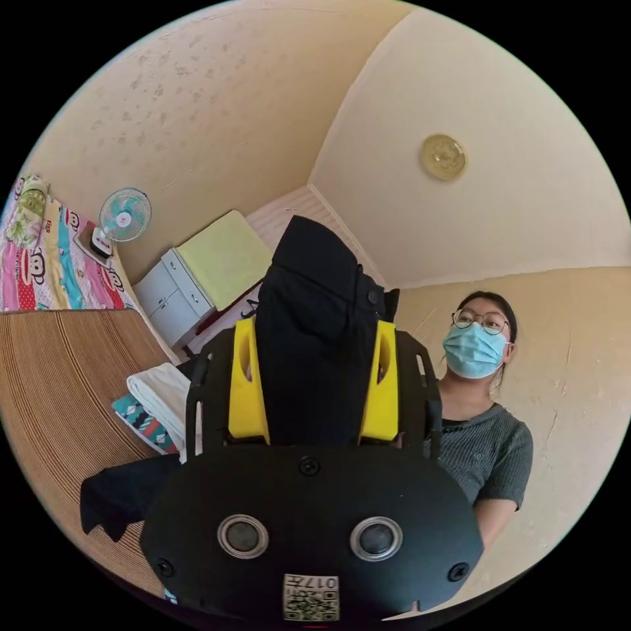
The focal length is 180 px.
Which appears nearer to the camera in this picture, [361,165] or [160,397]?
[160,397]

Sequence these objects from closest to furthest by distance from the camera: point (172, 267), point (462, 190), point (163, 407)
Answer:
point (163, 407)
point (462, 190)
point (172, 267)

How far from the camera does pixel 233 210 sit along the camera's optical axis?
179.7 centimetres

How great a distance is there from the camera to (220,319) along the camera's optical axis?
2.08m

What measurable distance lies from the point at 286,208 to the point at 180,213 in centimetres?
148.1

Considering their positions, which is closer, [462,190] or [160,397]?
[160,397]

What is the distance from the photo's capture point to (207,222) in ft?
5.37

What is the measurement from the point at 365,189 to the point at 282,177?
1.00 metres

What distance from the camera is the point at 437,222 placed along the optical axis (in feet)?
4.80

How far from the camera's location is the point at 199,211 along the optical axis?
1.39 m

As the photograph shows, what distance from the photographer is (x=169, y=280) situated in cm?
152.3

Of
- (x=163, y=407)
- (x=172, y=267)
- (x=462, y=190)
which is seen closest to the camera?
(x=163, y=407)

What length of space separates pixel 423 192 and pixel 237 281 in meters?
2.14

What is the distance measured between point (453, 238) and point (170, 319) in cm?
297.4

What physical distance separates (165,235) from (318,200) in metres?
2.13

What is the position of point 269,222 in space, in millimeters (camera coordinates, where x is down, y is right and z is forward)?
(-1350, -679, 2251)

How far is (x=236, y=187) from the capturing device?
1.46m

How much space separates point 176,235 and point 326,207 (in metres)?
2.09

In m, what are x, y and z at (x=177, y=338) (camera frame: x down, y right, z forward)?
(0.167, -1.481, 1.582)

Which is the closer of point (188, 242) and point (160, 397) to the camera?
point (160, 397)

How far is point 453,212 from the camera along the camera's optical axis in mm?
1252

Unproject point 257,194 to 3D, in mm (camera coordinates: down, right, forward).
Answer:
(-1515, -737, 1830)

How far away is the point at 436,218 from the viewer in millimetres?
1441
